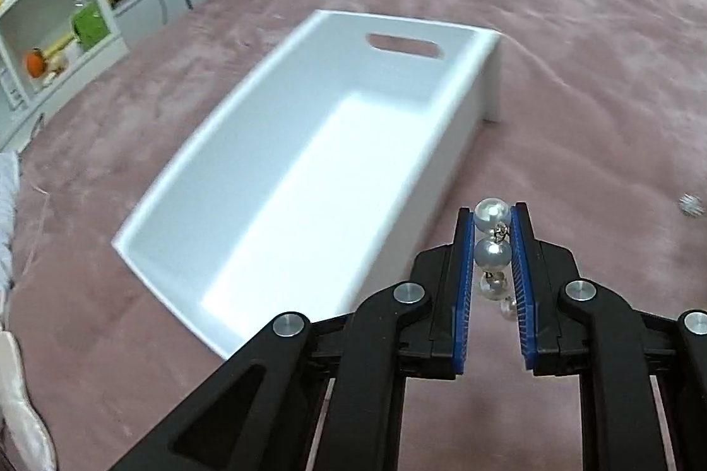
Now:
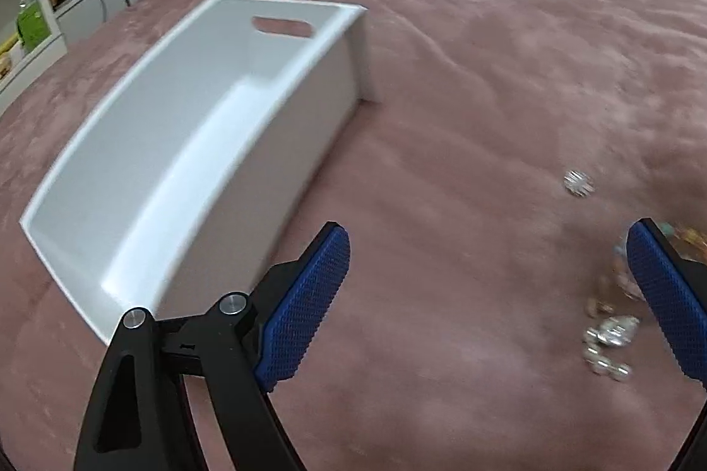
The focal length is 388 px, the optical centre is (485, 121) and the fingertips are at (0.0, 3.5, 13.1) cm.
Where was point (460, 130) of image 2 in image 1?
[584, 152]
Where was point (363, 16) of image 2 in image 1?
[499, 41]
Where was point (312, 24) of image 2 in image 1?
[441, 46]
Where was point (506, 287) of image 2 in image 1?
[636, 299]
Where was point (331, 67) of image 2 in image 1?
[470, 93]
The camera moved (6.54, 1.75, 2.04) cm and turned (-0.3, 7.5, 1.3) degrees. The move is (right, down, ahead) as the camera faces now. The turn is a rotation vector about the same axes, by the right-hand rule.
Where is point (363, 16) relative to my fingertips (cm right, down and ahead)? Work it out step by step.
In image 1: (499, 41)
Lens distortion: too large to triangulate
Depth ≈ 29.2 cm
Right of the camera ≈ -9.7 cm
Down from the camera ≈ -8.4 cm
Offset = (right, down, depth) - fingertips = (-9.7, -8.4, 29.2) - (0.0, 3.5, 13.1) = (-9.7, -11.9, 16.1) cm
Would closing now pinch that exact spot? no
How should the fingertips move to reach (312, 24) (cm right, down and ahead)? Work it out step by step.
In image 1: (441, 46)
Lens distortion: too large to triangulate
Depth ≈ 30.5 cm
Right of the camera ≈ -14.9 cm
Down from the camera ≈ -8.4 cm
Offset = (right, down, depth) - fingertips = (-14.9, -8.4, 30.5) - (0.0, 3.5, 13.1) = (-14.9, -11.9, 17.4) cm
Would closing now pinch that exact spot? no
